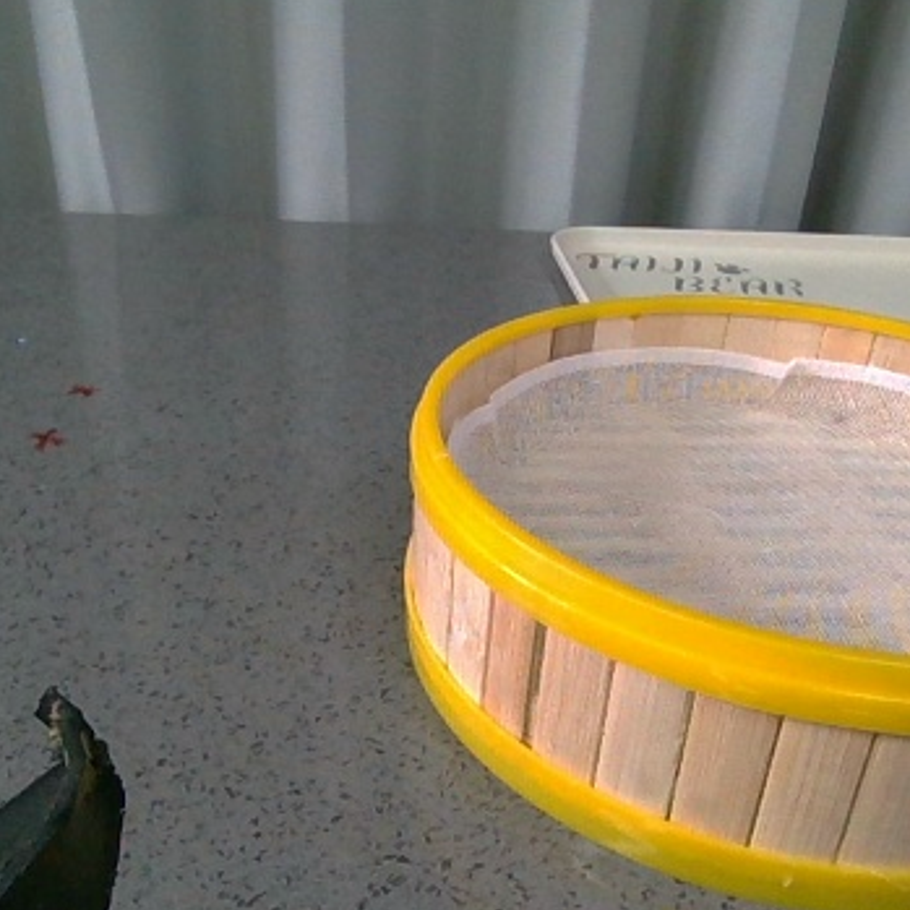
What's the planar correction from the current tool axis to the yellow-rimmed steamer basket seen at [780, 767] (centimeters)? Right by 5.7 centimetres, then down by 7.0 centimetres.
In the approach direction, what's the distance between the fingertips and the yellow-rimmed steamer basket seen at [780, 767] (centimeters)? 8.2 centimetres.
